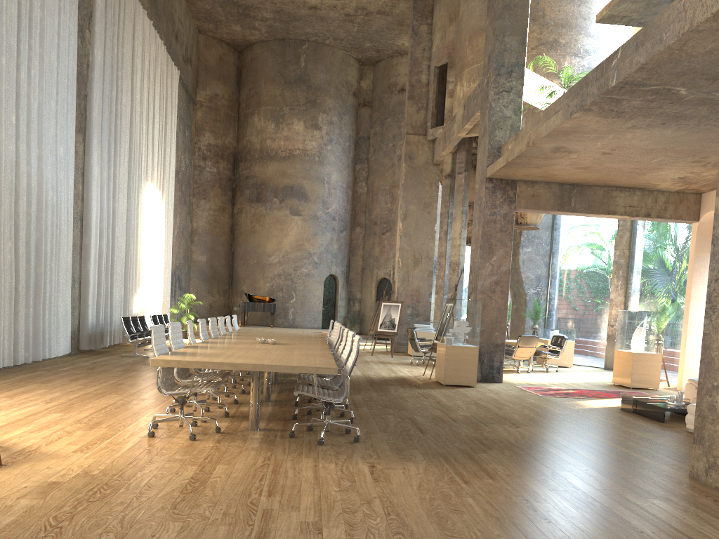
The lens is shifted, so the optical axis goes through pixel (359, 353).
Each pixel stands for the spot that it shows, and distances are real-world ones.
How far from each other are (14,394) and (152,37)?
13027 mm

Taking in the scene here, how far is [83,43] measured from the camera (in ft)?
40.9

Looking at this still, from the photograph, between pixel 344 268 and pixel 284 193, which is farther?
pixel 344 268

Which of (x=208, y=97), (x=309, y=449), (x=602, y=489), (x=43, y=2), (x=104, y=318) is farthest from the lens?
(x=208, y=97)

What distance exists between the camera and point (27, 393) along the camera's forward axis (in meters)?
7.70

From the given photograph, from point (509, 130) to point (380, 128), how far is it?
15.2 m

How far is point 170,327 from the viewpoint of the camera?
6507mm

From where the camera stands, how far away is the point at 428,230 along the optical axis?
18495mm

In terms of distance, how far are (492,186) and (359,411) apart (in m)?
6.00

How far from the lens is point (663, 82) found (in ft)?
21.5

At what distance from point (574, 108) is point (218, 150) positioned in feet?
64.8

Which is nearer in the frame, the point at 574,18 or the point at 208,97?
the point at 574,18

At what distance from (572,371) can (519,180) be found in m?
5.86

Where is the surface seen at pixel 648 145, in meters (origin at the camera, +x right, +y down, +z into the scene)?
(4.16, -2.98, 8.88)

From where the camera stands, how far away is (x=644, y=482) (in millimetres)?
5035

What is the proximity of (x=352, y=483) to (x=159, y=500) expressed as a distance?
1365mm

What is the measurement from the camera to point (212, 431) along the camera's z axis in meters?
6.04

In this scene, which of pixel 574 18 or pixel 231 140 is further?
pixel 231 140

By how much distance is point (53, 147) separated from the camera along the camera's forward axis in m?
10.9

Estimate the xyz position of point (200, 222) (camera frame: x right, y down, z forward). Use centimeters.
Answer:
(-634, -522, 2462)

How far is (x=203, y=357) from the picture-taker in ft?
18.5

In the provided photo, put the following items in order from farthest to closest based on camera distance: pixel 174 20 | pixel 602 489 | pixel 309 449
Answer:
pixel 174 20, pixel 309 449, pixel 602 489

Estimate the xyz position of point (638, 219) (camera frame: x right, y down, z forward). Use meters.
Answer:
(5.45, -2.61, 12.05)
